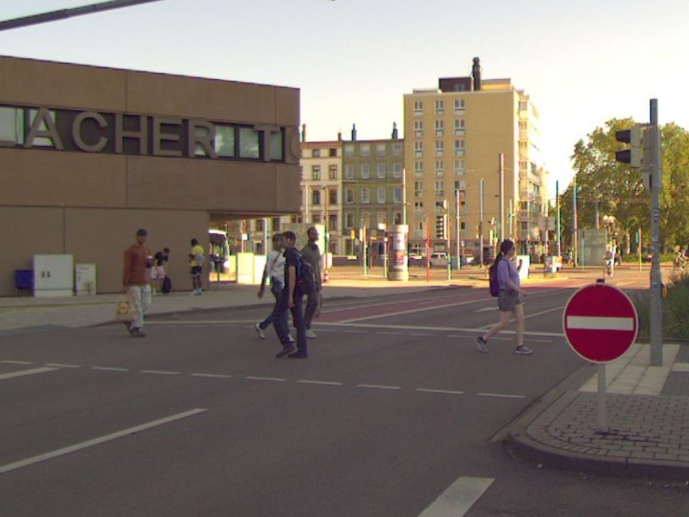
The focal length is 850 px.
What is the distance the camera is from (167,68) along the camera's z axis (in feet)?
103

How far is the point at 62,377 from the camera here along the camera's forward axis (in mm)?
10035

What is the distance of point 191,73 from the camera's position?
104 ft

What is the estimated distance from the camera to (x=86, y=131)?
30.4 m

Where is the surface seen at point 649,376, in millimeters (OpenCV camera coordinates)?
(3570, 1338, 9569)

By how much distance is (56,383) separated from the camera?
9.68 metres

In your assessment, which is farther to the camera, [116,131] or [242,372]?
[116,131]

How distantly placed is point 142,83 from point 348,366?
22.5 metres

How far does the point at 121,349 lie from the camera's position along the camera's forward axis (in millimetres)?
12504

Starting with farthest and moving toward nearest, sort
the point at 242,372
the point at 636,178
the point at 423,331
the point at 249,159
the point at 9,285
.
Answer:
the point at 249,159 > the point at 9,285 > the point at 423,331 > the point at 636,178 > the point at 242,372

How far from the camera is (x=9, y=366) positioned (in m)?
11.0

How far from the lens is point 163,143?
31535mm

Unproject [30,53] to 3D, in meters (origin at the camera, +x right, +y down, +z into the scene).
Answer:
(-10.09, -6.44, 29.34)

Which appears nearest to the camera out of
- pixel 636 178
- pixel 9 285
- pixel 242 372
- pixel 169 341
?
pixel 242 372

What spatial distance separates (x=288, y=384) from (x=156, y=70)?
23881 millimetres

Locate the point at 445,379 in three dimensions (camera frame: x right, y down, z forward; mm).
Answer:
(1178, 1343, 9719)

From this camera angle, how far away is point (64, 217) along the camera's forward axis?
2988 centimetres

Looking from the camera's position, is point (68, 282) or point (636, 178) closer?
point (636, 178)

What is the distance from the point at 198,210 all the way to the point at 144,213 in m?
1.88

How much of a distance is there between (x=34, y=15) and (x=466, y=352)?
9.22 meters

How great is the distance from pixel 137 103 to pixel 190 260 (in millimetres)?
6013

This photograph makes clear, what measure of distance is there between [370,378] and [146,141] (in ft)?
76.3

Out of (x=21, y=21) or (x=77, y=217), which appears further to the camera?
(x=77, y=217)
